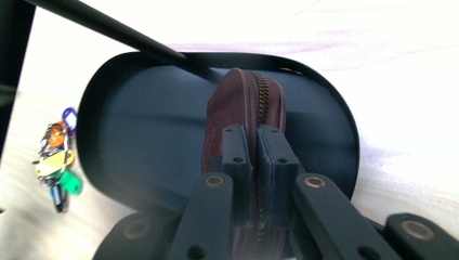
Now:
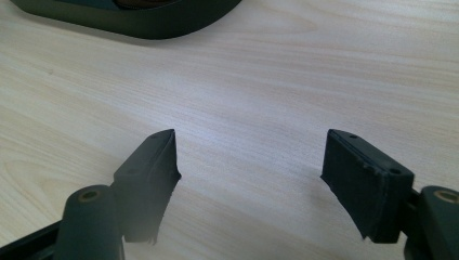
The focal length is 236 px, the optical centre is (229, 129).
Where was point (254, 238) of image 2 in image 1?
out of view
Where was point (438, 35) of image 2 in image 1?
out of view
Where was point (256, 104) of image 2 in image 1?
out of view
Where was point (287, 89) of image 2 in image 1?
out of view
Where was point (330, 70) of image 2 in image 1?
out of view
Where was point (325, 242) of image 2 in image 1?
out of view
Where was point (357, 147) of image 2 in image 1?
on the gripper
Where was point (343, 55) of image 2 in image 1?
out of view
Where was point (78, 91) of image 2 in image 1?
out of view
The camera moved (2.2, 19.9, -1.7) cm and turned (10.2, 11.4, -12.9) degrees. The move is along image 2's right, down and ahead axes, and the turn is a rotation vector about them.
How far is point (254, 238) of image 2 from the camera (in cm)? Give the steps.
Same point in image 1: out of view, so can't triangulate
Depth ~ 12.5 cm
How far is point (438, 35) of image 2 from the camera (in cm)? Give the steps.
Same point in image 1: out of view, so can't triangulate
Depth ~ 14.1 cm
